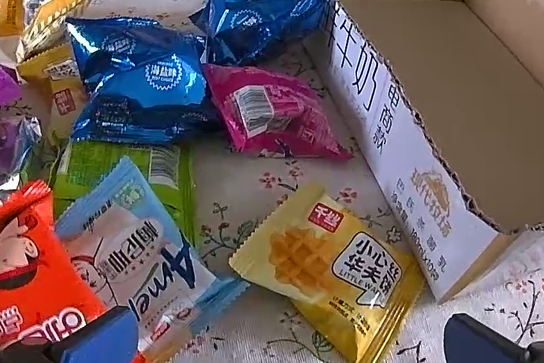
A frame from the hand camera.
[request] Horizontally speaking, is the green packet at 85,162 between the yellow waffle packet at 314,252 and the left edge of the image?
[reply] yes
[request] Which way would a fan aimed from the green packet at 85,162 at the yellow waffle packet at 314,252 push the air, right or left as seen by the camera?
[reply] right
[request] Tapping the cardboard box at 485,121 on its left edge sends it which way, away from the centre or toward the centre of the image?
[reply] away from the centre
